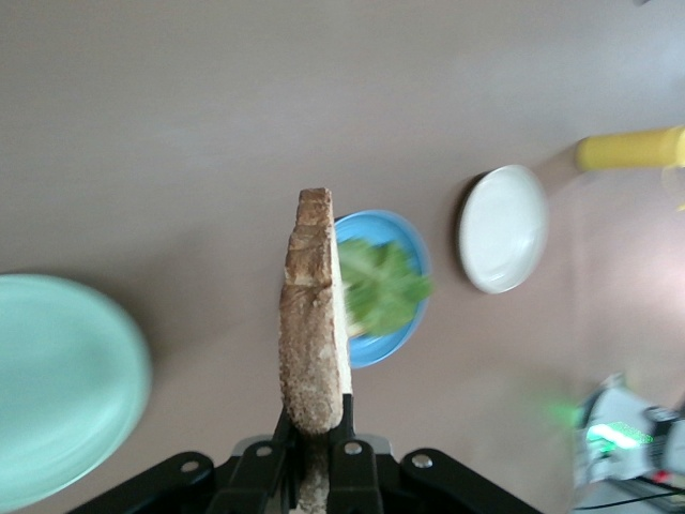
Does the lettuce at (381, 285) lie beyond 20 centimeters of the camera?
yes
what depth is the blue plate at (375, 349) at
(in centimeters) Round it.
approx. 56 centimeters
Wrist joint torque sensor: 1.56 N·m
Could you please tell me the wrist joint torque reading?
It is 1.56 N·m.
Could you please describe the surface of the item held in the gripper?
It has a rough, brown, crust-like surface with some paler, floury-looking patches.
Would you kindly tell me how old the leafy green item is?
I'm sorry, but the photo can't show how old the leafy green item is.
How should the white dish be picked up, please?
Gently, by its rim, keeping it level.
